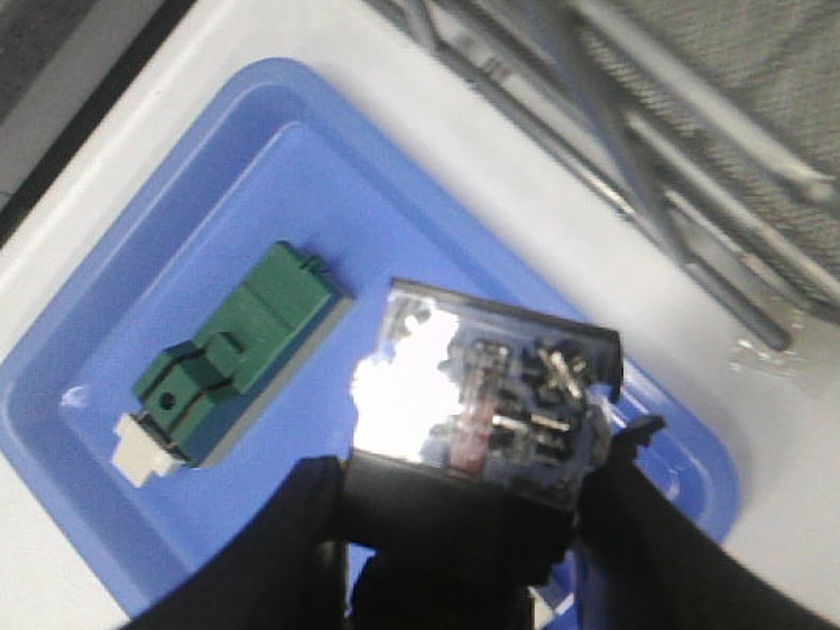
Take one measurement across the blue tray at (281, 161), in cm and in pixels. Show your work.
Real size ≈ 25.5 cm
Opposite edges: (30, 489), (429, 179)
Size in pixels = √((429 - 30)² + (489 - 179)²) = 505 px
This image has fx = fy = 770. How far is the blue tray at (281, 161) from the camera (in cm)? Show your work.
Distance = focal length · real size / size in pixels = 770 · 25.5 / 505 = 38.9 cm
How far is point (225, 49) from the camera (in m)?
0.397
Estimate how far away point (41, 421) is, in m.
0.392
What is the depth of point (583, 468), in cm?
10.4
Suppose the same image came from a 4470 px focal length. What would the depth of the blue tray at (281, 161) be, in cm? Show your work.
Distance = focal length · real size / size in pixels = 4470 · 25.5 / 505 = 225.7 cm
